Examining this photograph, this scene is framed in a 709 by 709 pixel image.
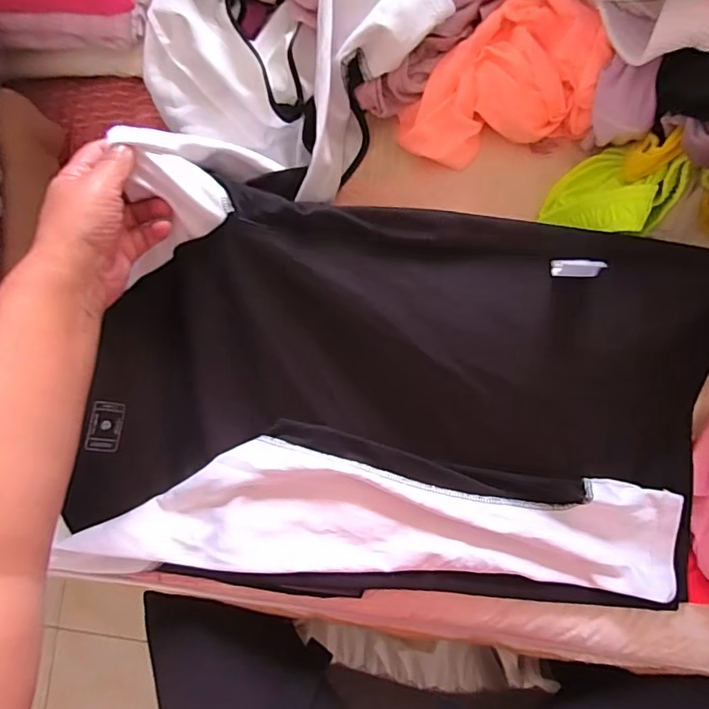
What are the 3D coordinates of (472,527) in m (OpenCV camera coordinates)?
(0.109, 0.158, 0.434)

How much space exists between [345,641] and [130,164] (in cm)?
79.2

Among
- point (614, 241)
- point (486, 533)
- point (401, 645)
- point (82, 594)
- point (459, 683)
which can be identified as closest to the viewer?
point (614, 241)

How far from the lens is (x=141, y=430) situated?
1.558ft

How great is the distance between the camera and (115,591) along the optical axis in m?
1.052

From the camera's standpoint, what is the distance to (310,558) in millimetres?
440

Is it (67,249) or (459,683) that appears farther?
(459,683)

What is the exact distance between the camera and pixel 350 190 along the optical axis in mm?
484

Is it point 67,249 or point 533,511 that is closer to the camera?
point 67,249

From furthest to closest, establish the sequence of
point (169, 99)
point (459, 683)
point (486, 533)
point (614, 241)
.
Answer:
point (459, 683) > point (169, 99) > point (486, 533) > point (614, 241)

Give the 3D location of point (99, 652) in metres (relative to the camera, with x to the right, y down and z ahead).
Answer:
(-0.527, 0.625, 1.020)

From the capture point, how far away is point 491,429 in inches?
17.64

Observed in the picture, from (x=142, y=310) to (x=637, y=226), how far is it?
434 mm

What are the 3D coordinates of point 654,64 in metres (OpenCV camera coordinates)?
(0.226, -0.216, 0.368)

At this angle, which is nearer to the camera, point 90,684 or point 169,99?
point 169,99

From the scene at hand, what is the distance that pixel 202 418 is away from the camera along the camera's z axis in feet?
1.499

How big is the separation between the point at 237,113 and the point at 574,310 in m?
0.354

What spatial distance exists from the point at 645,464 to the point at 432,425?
0.641ft

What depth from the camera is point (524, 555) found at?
432 millimetres

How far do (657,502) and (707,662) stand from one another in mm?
181

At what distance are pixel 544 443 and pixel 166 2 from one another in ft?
1.713

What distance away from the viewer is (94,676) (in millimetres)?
1006

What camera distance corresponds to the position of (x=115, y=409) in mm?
480
